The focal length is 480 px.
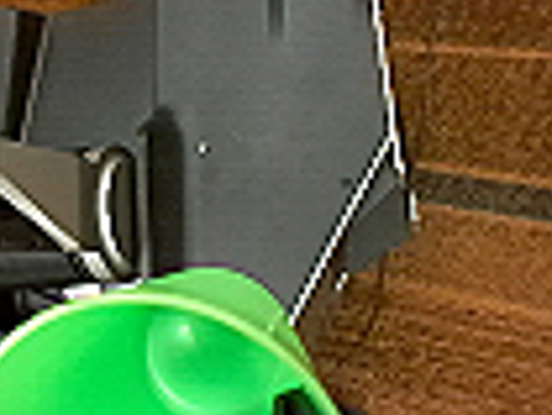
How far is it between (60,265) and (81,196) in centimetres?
6.7

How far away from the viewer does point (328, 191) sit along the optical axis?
414 millimetres

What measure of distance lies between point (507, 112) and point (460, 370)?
1.186 ft

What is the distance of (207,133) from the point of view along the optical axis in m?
0.448

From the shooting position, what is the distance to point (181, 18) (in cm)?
48.5

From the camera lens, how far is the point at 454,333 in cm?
67.0

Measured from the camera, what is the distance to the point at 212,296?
13.9cm

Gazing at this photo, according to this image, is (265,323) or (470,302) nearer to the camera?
(265,323)

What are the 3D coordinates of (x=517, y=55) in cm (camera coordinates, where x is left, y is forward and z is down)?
(-33.8, 69.8, -21.5)

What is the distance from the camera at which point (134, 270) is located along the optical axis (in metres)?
0.415

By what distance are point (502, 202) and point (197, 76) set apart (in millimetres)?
459

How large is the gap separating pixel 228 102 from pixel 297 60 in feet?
0.247

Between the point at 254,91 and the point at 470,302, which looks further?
the point at 470,302

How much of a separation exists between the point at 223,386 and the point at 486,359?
590mm

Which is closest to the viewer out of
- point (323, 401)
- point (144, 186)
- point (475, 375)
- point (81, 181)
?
point (323, 401)

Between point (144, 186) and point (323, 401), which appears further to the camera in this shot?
point (144, 186)

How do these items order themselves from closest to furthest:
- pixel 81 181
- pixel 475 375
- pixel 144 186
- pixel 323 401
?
pixel 323 401 → pixel 81 181 → pixel 144 186 → pixel 475 375

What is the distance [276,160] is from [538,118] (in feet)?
1.467

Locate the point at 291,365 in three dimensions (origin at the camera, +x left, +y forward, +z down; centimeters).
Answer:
(-0.4, 13.0, 4.3)

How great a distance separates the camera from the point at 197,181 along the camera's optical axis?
1.436 ft

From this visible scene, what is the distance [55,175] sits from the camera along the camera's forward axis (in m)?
0.358

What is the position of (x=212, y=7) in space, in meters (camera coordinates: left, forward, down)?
(0.065, 0.480, -0.205)

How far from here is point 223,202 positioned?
16.88 inches
